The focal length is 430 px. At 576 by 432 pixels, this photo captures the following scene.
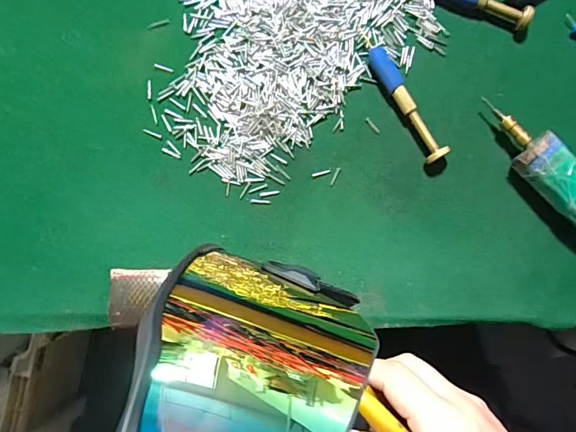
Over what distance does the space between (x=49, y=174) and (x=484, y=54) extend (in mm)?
284

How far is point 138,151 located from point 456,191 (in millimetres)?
201

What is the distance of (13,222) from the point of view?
275 millimetres

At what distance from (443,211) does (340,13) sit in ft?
0.463

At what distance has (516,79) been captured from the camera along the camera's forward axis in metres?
0.273

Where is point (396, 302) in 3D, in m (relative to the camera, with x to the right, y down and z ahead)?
(0.068, 0.054, 0.262)

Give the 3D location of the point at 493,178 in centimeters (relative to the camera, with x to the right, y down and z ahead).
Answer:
(13.1, -2.4, 26.8)

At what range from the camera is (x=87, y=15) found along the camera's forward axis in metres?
0.286

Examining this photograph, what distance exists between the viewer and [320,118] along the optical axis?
273mm

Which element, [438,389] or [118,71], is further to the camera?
[118,71]

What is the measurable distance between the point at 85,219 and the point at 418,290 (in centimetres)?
21.0

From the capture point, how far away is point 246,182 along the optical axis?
27.2cm

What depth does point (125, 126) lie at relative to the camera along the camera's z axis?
0.916 ft

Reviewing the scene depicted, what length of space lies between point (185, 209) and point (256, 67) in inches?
3.88

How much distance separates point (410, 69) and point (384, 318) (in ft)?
0.519

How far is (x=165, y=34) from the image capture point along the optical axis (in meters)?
0.282

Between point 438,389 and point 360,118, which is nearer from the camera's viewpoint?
point 438,389

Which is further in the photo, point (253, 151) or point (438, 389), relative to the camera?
point (253, 151)

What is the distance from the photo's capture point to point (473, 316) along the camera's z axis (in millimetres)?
261

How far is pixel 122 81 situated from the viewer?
28.0cm

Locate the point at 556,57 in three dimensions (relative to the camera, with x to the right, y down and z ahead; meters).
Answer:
(0.174, -0.103, 0.272)
